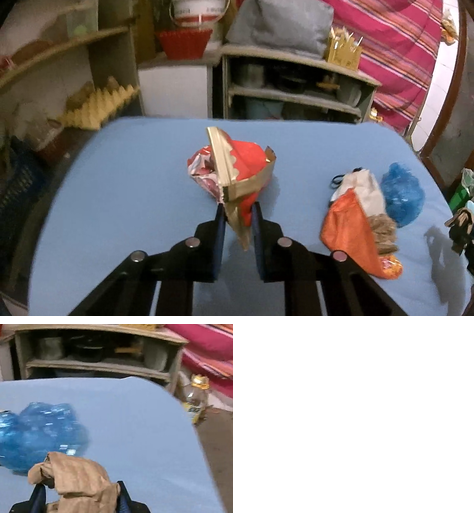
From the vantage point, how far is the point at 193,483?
0.21 m

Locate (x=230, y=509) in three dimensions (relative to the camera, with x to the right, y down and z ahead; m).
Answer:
(0.587, 0.410, 0.737)

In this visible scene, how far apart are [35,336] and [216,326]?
1110 millimetres

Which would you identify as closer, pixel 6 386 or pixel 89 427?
pixel 89 427

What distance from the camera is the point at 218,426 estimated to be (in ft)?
4.23

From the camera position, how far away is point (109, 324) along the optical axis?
754mm

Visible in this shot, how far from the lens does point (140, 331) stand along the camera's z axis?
732 millimetres

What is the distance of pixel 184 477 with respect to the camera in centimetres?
21.6

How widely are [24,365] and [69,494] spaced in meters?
0.90

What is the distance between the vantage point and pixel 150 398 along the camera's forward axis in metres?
0.36

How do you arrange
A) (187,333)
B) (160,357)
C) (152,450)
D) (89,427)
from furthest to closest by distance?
(187,333)
(160,357)
(89,427)
(152,450)

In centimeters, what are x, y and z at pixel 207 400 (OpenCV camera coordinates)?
(67.4, -14.4, 129.3)

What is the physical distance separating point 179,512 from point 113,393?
0.774 feet

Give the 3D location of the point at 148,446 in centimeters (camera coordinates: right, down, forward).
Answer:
(4.3, 3.6, 25.0)

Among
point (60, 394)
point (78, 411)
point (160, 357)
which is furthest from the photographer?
point (160, 357)

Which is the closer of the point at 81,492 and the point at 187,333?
the point at 81,492

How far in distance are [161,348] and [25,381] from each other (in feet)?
2.19

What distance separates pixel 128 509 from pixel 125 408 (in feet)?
0.78

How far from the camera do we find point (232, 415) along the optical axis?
1463 millimetres

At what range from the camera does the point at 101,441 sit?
0.24 m

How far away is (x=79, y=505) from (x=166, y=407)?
0.914ft

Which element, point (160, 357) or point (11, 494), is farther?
point (160, 357)

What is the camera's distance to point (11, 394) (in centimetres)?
31.2
